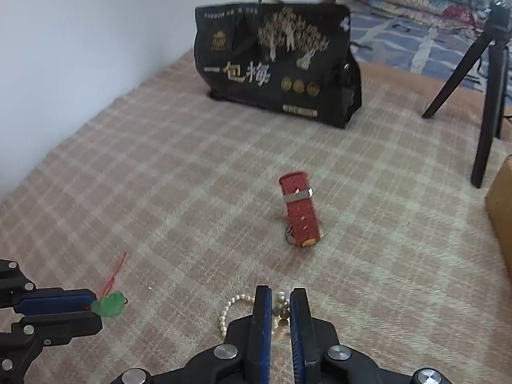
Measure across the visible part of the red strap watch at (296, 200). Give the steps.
Actual size: about 5.5 cm
Opposite edges: (291, 172), (306, 245)
Size in pixels = sqrt((306 - 291)^2 + (245 - 172)^2) = 75 px
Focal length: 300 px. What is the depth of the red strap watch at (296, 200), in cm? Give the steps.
Distance = focal length * actual size / size in pixels = 300 * 5.5 / 75 = 22.0 cm
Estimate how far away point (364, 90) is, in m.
0.404
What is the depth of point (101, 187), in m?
0.319
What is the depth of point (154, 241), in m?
0.258
